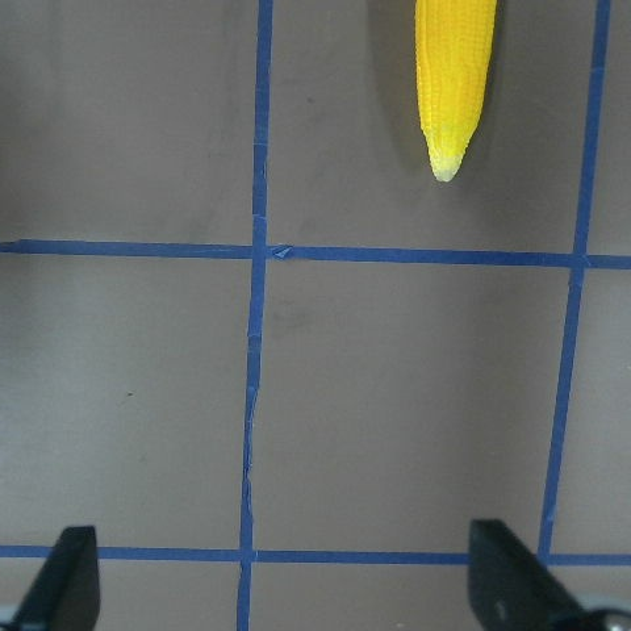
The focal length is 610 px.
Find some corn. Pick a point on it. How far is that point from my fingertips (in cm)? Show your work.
Where the fingertips would meet: at (280, 539), depth ≈ 16.0 cm
Corn: at (456, 66), depth ≈ 38.7 cm
Ahead = object depth − fingertip depth = 38.7 − 16.0 = 22.7 cm
Right of the fingertips ≈ 12.8 cm
Down from the fingertips ≈ -21.7 cm
Straight-line distance = √(ahead² + right² + down²) = √(22.7² + 12.8² + (-21.7)²) = 33.9 cm
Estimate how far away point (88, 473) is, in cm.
46.9
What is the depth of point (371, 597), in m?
0.490
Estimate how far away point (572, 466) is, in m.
0.476
